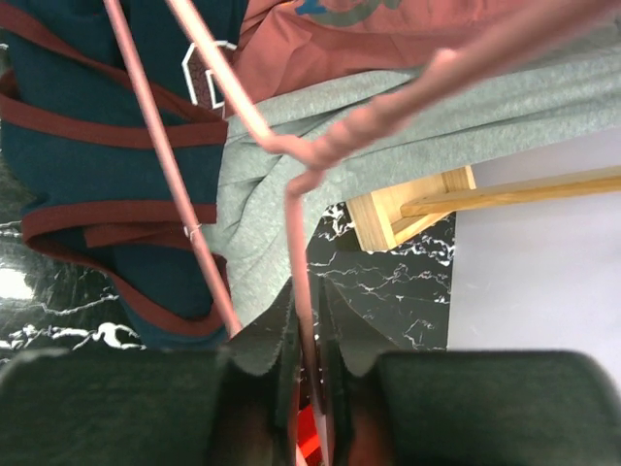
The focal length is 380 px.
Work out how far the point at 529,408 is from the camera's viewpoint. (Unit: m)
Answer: 0.031 m
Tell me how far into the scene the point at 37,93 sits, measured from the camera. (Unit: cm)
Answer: 28.6 cm
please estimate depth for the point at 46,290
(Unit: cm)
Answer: 32.1 cm
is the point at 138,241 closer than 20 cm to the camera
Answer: no
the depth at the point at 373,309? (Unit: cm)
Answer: 54.6 cm
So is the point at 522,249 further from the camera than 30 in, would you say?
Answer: no
